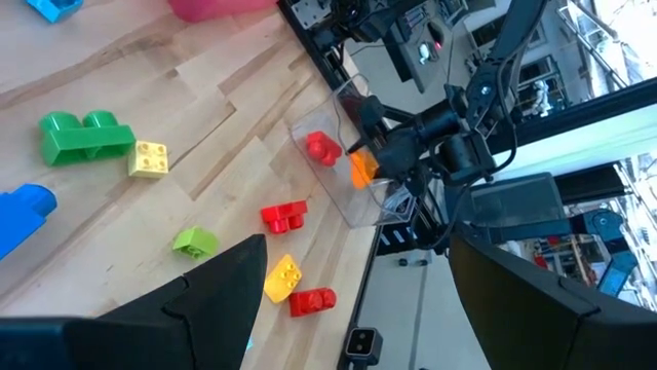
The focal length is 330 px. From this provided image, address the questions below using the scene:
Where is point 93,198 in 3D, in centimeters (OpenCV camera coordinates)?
(-21.8, 1.0, 30.2)

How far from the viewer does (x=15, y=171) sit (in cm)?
26.4

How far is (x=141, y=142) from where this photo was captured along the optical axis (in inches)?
13.06

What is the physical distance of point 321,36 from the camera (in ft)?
2.21

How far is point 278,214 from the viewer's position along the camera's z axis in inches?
17.62

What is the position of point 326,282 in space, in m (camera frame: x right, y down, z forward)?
(-0.007, 0.149, 0.529)

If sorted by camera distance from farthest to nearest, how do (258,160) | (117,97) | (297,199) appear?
(297,199) → (258,160) → (117,97)

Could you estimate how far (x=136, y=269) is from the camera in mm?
314

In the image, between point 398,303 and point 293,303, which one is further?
point 398,303

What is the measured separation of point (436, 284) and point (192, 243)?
116.40 inches

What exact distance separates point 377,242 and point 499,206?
2.41 meters

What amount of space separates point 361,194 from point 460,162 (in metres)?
0.19

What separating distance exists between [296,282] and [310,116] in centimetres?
28.6

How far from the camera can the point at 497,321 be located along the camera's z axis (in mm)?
81

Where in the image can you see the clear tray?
(353, 200)

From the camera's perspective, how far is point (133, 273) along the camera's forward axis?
0.31 metres

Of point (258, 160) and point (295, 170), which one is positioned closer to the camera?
point (258, 160)

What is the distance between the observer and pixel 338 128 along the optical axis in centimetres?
58.4
